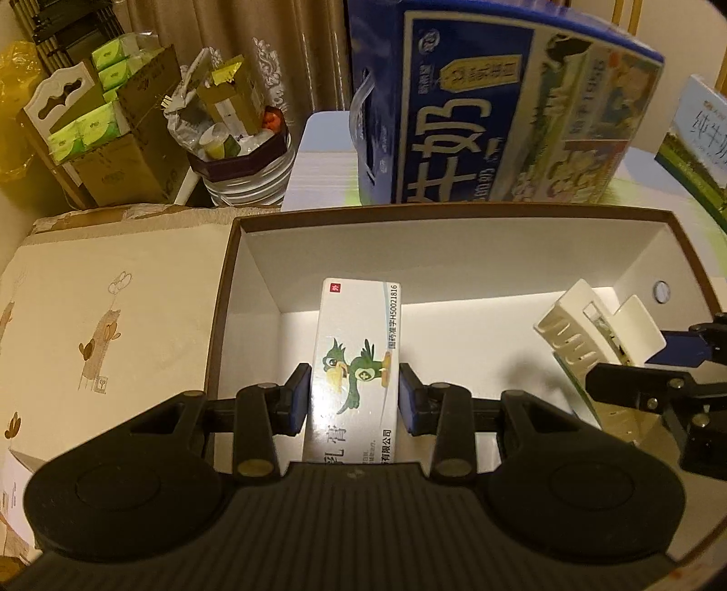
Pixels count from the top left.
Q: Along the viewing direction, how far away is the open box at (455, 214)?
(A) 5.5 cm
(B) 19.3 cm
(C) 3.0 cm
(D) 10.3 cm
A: B
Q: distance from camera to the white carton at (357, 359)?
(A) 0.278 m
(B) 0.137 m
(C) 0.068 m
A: B
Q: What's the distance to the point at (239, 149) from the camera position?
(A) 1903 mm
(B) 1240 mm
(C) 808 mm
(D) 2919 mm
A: C
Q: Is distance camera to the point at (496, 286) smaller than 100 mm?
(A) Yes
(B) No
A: B
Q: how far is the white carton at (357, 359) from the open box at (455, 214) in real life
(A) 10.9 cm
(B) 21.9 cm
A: A
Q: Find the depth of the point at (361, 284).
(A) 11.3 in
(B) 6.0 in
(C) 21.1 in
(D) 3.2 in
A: B
